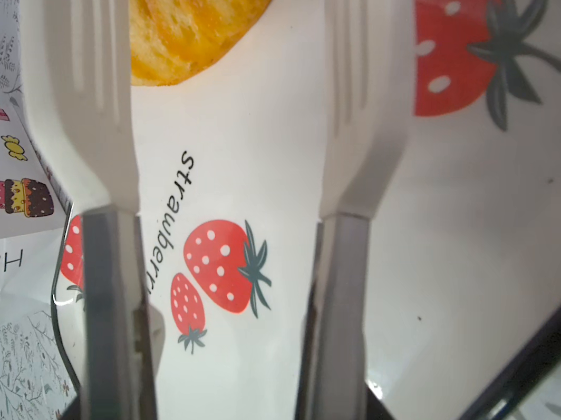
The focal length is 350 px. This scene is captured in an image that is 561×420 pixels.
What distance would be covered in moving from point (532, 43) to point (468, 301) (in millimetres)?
76

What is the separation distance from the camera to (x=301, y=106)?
0.154 m

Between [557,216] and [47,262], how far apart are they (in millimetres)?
360

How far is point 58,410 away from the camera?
1.236ft

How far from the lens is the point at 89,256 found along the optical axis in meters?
0.059

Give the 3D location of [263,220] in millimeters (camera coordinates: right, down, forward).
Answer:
(-9, 4, 174)

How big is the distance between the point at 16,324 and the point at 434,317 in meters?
0.526

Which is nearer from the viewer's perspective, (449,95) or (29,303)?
(449,95)

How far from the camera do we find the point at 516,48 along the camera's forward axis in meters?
0.110

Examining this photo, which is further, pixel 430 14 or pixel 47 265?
pixel 47 265

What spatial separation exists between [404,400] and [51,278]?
0.326 m

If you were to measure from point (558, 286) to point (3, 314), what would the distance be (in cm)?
39.9

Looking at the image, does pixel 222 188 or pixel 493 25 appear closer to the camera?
pixel 493 25

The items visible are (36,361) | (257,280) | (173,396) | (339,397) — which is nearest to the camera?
(339,397)

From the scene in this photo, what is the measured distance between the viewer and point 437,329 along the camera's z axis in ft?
0.448

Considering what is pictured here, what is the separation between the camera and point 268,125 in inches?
6.51

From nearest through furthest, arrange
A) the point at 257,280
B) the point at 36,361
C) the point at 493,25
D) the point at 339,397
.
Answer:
the point at 339,397
the point at 493,25
the point at 257,280
the point at 36,361

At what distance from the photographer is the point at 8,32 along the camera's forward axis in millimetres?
376

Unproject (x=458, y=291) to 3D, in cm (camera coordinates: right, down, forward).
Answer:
(5.7, 2.4, 13.1)

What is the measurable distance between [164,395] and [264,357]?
0.100 metres

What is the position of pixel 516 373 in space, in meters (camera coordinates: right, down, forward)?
(0.064, 0.041, 0.115)

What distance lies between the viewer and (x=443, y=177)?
0.128 meters

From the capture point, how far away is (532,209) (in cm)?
11.5
